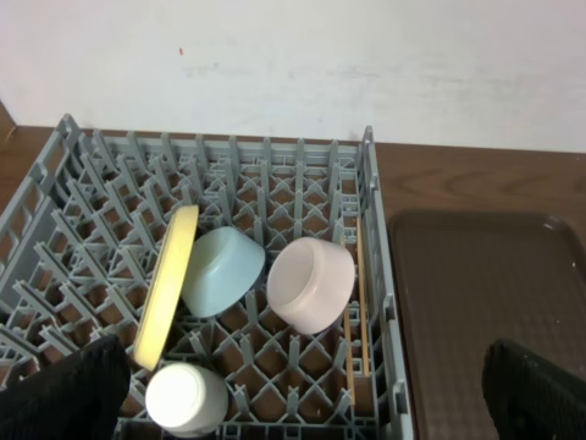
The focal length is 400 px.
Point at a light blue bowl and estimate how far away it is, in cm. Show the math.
Position in the image: (228, 257)
Edge pixels: (190, 311), (244, 235)
Apparent size = √((244 − 190)² + (311 − 235)²) = 93 px
True size ≈ 10.7 cm
Distance = focal length × true size ÷ apparent size = 400 × 10.7 ÷ 93 = 46.0 cm
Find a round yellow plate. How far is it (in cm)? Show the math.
Position in the image: (164, 295)
Edge pixels: (143, 367), (188, 206)
Apparent size = √((188 − 143)² + (367 − 206)²) = 167 px
True size ≈ 16.4 cm
Distance = focal length × true size ÷ apparent size = 400 × 16.4 ÷ 167 = 39.3 cm
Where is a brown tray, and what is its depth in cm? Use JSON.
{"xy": [497, 279], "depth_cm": 57.9}
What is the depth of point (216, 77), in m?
0.663
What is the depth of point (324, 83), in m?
0.666
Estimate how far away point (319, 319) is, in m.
0.445
